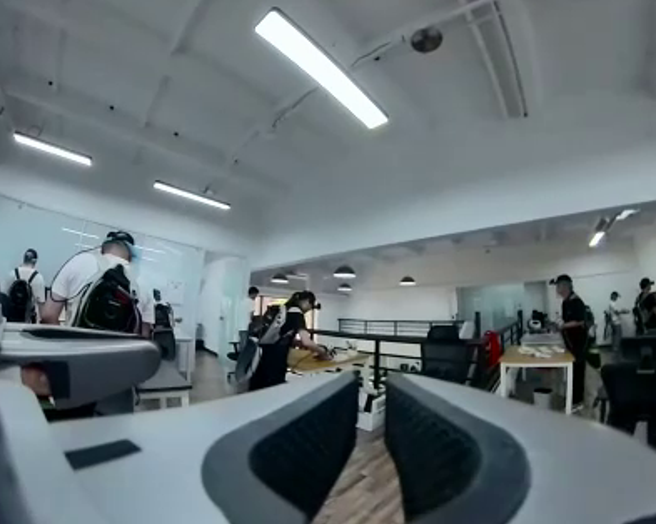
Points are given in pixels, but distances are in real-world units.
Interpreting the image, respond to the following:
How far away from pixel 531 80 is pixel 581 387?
346.6 centimetres

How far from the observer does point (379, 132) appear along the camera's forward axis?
3.166 metres

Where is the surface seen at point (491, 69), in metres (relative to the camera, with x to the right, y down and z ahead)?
(1.411, -1.772, 1.611)

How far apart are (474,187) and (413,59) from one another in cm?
150.4

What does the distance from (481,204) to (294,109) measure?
2088 mm

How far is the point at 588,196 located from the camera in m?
1.509

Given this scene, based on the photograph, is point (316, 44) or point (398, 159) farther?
point (398, 159)

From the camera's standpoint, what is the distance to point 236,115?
318.9 cm

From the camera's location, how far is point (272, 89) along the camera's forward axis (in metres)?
2.720

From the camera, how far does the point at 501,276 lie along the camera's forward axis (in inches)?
171.88

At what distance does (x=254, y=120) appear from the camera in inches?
129.58

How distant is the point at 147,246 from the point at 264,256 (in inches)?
86.25

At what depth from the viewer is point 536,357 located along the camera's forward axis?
6.904ft

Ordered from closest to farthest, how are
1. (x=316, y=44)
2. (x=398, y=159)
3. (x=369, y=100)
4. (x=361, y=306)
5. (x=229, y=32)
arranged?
(x=316, y=44), (x=369, y=100), (x=229, y=32), (x=398, y=159), (x=361, y=306)

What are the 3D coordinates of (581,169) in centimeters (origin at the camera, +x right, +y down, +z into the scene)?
(237.5, -88.5, 156.2)

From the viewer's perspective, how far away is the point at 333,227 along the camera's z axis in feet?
12.717

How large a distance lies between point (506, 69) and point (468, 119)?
882mm

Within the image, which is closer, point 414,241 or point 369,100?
point 369,100

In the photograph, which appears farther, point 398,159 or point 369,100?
point 398,159

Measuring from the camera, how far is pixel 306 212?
4.438 m

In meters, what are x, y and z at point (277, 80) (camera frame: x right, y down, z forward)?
(-0.663, -2.102, 2.595)

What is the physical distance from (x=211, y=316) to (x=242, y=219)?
7.585ft

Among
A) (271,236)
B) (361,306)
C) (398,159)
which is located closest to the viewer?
(398,159)
